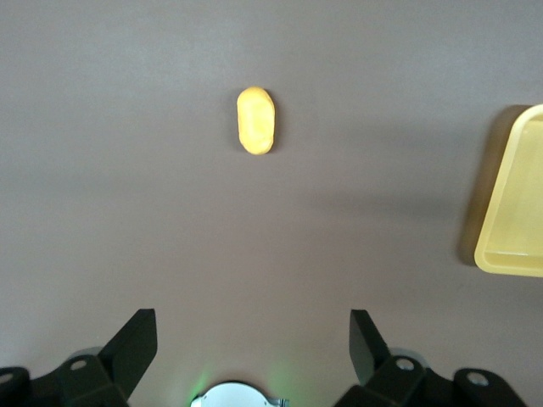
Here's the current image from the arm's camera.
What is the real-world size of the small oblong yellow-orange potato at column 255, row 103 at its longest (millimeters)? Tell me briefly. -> Best guess, 92 mm.
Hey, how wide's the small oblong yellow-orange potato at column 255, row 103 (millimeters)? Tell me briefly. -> I'd say 50 mm.
